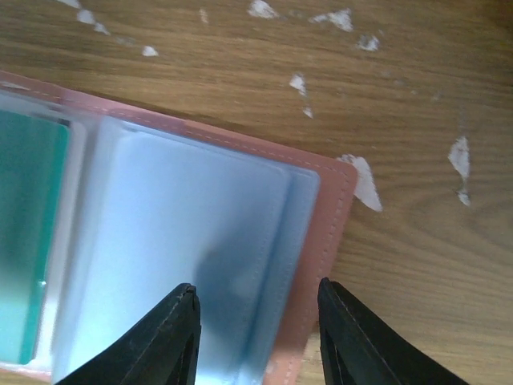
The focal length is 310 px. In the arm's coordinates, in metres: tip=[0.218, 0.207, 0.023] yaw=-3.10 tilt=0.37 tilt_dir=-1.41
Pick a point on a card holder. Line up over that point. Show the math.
Card holder: pixel (171, 200)
Going straight down, the gripper lands at: (260, 289)
Offset right in the image: about -0.028 m
Offset up in the image: about 0.030 m
Image right, in the arm's axes = (cos(yaw), sin(yaw)) = (cos(-3.10), sin(-3.10)) = (-0.999, -0.042)
Image up, in the arm's axes = (-sin(yaw), cos(yaw)) = (0.042, -0.999)
Move = offset right * image right + offset up * image up = -0.028 * (-0.999, -0.042) + 0.030 * (0.042, -0.999) = (0.029, -0.029) m
Goal = tip + move = (0.218, 0.207) + (0.029, -0.029) = (0.247, 0.178) m
Length of the move = sqrt(0.029^2 + (-0.029)^2) = 0.041 m
Lined up before moving (within 0.02 m)? 0.041 >= 0.02, so no
